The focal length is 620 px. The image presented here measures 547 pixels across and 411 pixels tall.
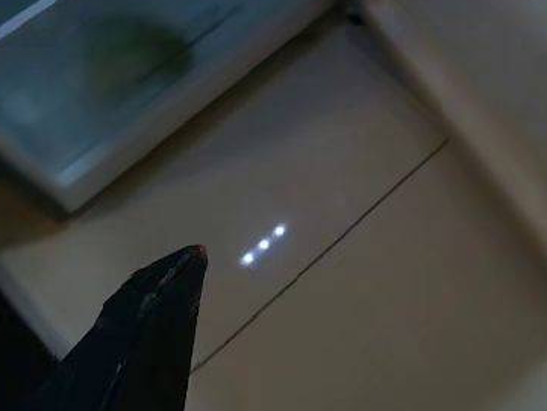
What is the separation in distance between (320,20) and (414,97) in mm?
178

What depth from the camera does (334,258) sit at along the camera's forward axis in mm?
774

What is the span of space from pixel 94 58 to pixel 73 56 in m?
0.028

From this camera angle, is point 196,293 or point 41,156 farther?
point 41,156

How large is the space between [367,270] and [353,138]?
0.181m

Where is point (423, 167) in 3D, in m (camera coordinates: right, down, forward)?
(0.196, -0.049, 0.792)

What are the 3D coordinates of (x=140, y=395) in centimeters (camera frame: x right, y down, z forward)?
(-1.6, 2.4, 8.0)

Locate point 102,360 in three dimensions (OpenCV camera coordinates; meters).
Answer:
(-0.020, 0.019, 0.078)

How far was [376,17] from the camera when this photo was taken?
79.3 cm

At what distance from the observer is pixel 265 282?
0.774 m

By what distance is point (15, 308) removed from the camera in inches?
30.40

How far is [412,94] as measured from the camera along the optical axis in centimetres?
82.3

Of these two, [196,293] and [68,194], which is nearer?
[196,293]

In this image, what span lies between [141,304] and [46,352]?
28.54 inches

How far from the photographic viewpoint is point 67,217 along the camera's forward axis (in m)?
0.800

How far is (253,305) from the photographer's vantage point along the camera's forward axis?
765 mm

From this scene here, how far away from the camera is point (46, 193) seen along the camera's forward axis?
732 mm

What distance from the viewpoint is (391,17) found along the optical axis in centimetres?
76.7

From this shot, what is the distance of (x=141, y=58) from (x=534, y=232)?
503 millimetres
